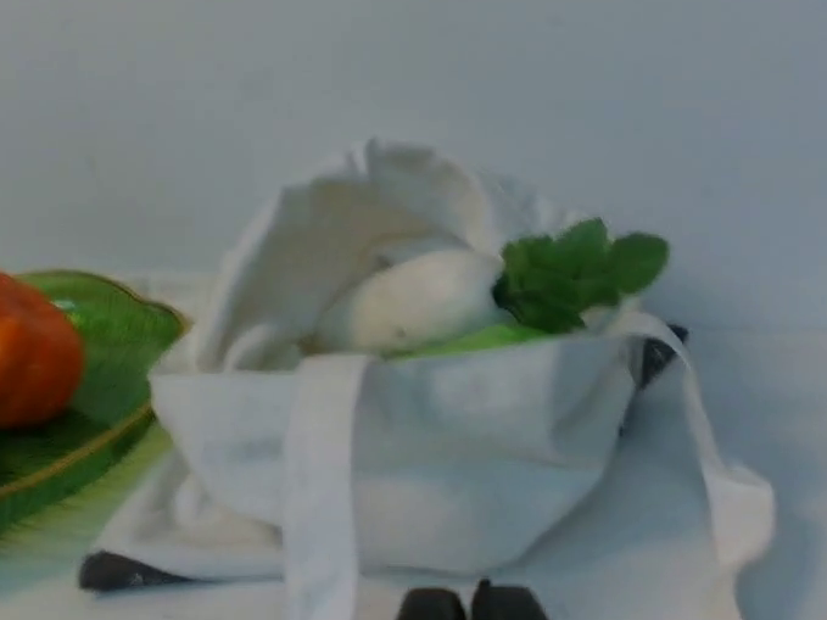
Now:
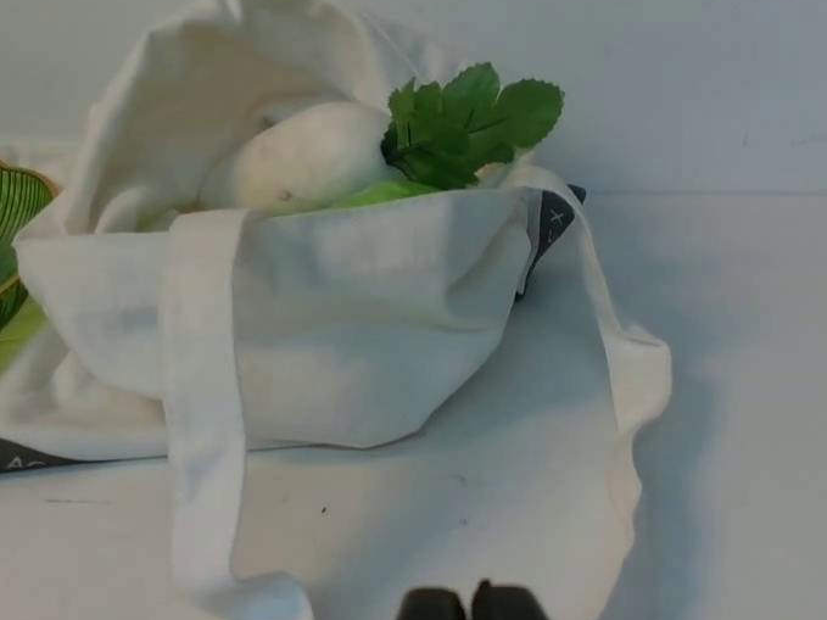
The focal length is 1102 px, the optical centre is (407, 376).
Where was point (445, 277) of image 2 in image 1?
[550, 415]
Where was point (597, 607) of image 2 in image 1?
out of view
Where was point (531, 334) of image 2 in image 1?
[633, 468]
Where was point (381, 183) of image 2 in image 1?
[492, 326]
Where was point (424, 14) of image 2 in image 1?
[531, 161]
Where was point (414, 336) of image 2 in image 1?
[519, 471]
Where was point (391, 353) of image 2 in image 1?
[496, 487]
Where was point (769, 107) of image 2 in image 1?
out of view
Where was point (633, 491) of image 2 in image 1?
out of view
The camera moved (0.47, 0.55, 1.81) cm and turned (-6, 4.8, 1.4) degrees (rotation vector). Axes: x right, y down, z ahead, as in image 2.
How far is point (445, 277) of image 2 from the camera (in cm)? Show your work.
Same point in image 1: (550, 415)
Lens distortion: small
Without the rotation = (550, 415) rotated by (6, -4.8, -1.4) degrees = (457, 297)
Disparity in y = 297 - 277 = 20 px
Pixels from centre = 297 - 376 = -79 px
Depth = (focal length × move down - pixels from centre × move ahead) / disparity = (1102 × 0.55 - (-79) × 1.81) / 20 = (606.1 - (-142.99)) / 20 = 749.09 / 20 = 37.5 cm
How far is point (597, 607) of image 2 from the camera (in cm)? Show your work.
Same point in image 1: out of view, so can't triangulate
Estimated depth ≈ 33.6 cm
